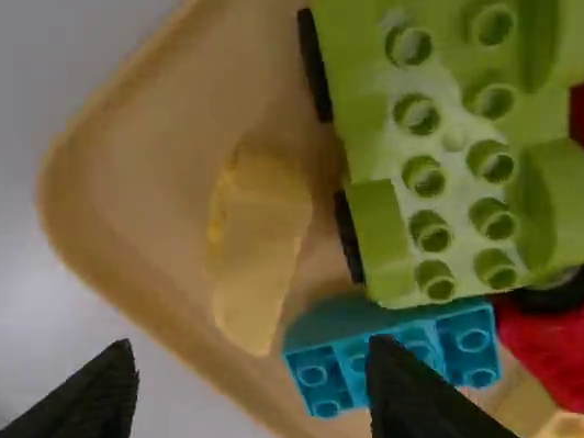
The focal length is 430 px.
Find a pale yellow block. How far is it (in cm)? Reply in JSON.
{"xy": [264, 246], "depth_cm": 10.7}
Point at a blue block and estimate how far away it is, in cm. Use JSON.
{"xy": [340, 368], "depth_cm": 13.9}
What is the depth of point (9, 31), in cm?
11.7
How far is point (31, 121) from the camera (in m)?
0.127
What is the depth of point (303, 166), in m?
0.124
